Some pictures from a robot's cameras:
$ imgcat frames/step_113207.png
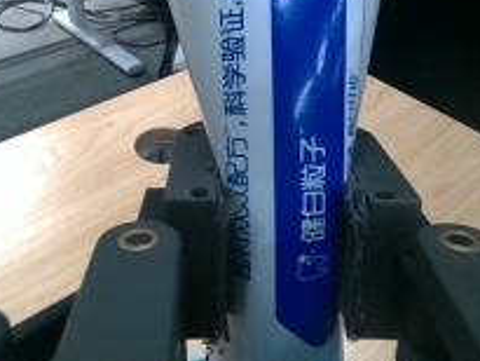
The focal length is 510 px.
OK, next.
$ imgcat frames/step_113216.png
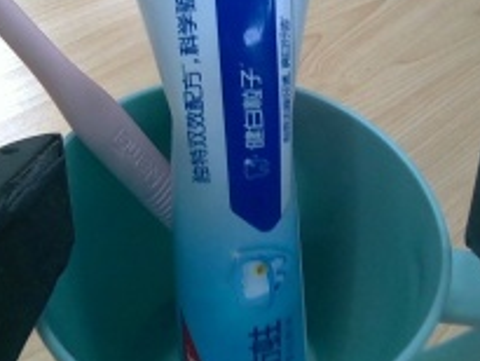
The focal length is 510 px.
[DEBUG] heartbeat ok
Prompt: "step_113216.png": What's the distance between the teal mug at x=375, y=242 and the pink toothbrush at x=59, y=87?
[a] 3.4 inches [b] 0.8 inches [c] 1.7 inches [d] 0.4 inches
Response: [a] 3.4 inches

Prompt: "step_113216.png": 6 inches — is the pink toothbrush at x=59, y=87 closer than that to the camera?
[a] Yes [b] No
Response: [a] Yes

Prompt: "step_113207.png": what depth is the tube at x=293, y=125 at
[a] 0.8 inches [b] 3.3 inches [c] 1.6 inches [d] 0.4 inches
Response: [b] 3.3 inches

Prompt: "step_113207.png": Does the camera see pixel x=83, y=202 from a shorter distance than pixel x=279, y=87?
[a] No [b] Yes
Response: [a] No

